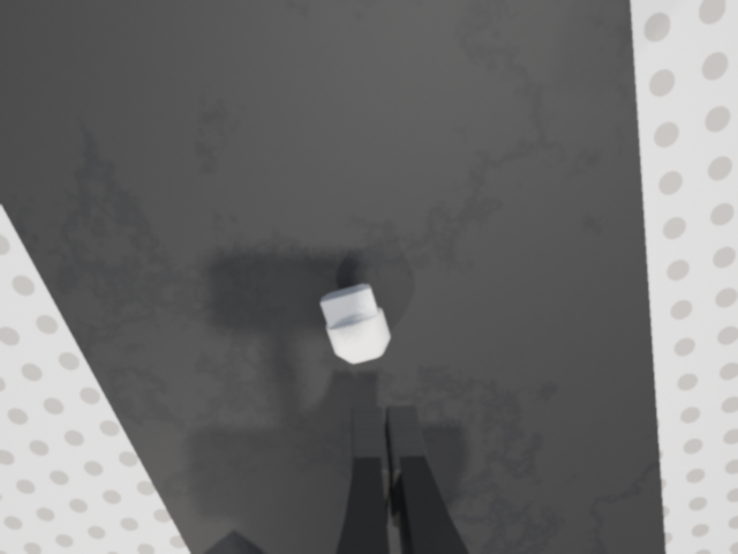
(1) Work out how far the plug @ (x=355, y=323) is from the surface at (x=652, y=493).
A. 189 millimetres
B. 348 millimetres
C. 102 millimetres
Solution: A
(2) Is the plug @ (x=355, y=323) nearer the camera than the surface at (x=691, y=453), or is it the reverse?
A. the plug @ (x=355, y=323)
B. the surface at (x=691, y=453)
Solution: A
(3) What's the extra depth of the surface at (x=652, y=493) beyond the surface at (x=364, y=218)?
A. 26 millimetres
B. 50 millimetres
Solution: B
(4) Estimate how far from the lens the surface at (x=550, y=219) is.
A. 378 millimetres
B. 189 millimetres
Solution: B
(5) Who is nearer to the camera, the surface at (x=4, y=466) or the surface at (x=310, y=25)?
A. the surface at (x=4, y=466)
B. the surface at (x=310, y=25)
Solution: B
